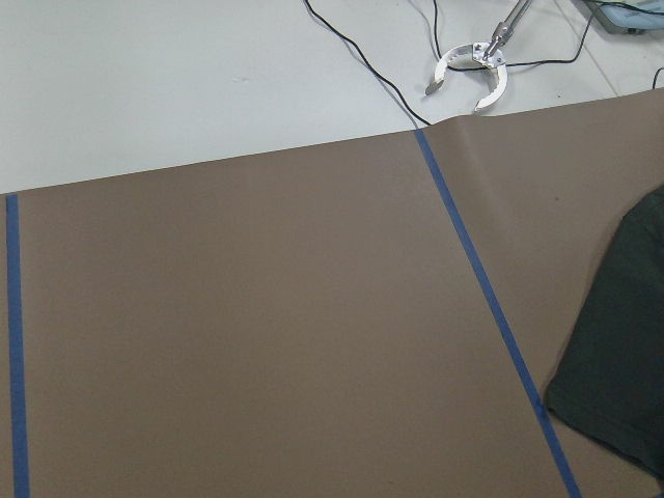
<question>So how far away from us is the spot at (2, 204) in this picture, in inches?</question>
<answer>16.8</answer>
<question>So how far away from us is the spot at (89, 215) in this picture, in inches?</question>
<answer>17.1</answer>
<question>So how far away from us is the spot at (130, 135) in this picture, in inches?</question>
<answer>23.5</answer>
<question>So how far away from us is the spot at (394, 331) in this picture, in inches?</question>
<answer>16.8</answer>
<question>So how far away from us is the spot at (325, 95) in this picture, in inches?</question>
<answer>26.3</answer>
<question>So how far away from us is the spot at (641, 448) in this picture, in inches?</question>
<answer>16.1</answer>
